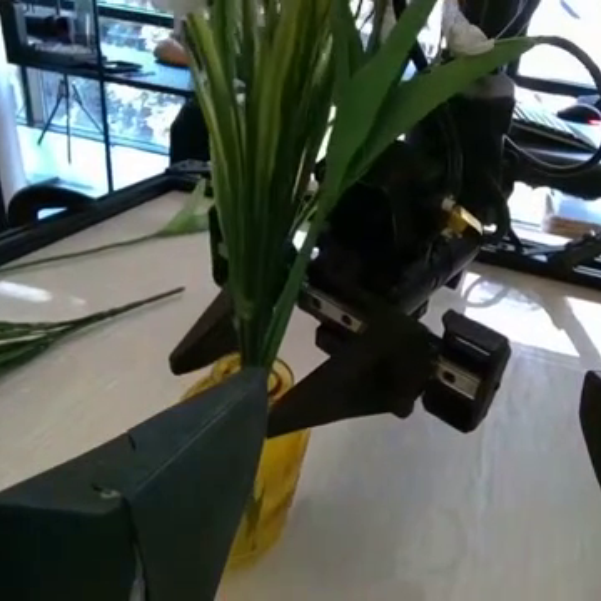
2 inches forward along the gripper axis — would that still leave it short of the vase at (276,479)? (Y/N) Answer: Y
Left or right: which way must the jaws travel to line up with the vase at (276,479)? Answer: left
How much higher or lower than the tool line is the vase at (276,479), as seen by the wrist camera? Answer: 4 inches down
